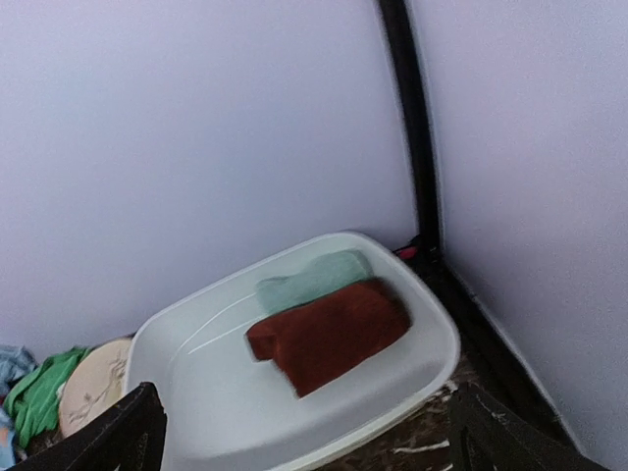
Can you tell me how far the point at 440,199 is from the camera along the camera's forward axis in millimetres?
476

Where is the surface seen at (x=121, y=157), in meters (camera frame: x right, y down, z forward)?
(-0.241, -0.103, 0.389)

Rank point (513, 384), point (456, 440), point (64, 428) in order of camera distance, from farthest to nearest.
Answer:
1. point (64, 428)
2. point (513, 384)
3. point (456, 440)

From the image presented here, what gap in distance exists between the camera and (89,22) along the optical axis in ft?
0.948

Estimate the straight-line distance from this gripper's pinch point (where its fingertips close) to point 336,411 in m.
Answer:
0.273

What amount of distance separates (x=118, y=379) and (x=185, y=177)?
331mm

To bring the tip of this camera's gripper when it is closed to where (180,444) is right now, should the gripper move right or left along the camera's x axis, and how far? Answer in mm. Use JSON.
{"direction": "left", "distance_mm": 151}

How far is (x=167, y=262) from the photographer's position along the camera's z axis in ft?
1.588

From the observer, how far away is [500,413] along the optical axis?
0.225ft

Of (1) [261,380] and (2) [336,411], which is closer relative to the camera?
(2) [336,411]

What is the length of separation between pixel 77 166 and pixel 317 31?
35.9cm

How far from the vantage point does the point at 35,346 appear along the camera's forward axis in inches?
20.70

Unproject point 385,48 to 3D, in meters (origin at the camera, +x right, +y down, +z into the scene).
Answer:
(0.103, -0.241, 0.379)

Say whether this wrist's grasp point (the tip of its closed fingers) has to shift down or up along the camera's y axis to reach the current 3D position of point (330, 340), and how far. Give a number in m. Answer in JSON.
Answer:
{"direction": "down", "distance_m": 0.057}

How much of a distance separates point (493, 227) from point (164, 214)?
1.400ft

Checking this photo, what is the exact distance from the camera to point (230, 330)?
1.519 feet

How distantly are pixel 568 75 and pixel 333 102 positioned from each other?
0.290m

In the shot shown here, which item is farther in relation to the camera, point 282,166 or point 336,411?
point 282,166

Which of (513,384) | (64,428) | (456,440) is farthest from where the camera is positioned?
(64,428)

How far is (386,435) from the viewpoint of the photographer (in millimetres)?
294

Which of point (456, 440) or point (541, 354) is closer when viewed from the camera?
point (456, 440)

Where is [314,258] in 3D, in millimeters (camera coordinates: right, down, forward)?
(13, 31, 460)

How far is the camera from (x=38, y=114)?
1.075 ft

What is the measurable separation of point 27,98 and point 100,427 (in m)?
0.461

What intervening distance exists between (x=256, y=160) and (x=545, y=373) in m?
0.448

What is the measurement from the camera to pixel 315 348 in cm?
33.7

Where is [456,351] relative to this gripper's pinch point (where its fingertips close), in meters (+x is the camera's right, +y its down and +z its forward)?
(0.133, 0.050, 0.170)
